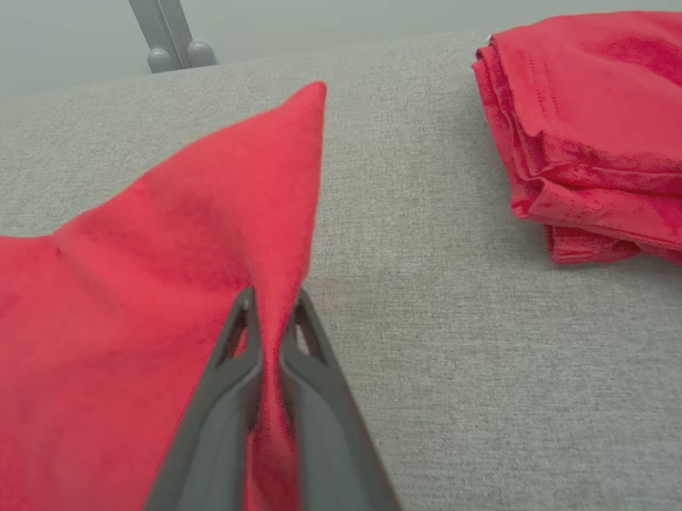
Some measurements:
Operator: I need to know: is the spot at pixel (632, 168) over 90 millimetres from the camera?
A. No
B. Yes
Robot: B
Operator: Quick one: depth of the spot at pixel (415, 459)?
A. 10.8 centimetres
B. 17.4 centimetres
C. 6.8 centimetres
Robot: B
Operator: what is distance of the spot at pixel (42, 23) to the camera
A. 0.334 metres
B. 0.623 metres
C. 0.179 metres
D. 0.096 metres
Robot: B
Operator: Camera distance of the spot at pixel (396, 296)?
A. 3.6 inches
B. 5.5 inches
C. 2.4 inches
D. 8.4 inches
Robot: D
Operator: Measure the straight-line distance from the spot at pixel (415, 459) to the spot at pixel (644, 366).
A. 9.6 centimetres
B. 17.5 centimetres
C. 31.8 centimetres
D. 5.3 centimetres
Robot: A
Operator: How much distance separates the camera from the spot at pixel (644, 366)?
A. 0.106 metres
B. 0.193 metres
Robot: B
